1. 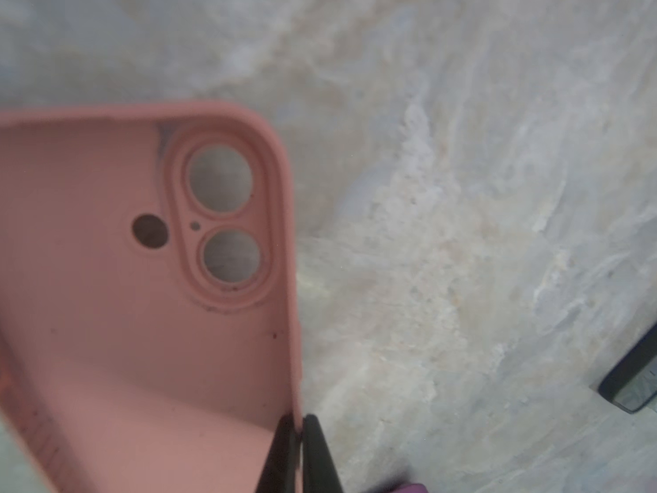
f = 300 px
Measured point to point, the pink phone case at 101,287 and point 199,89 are 0.051 m apart.
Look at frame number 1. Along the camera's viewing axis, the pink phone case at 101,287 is 0.067 m out.
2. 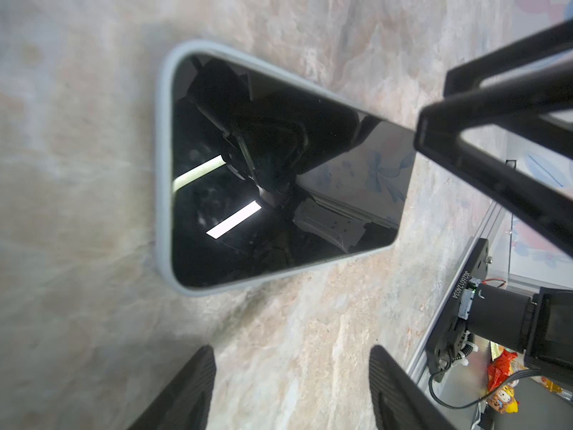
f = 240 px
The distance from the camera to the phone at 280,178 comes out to 0.100 m.
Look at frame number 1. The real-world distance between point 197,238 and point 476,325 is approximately 0.131 m.
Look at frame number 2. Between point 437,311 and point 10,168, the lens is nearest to point 10,168.
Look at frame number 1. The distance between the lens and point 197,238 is 0.070 m.
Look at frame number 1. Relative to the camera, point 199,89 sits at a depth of 0.066 m.
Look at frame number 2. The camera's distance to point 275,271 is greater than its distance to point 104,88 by 0.034 m.
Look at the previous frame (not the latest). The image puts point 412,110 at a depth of 0.091 m.
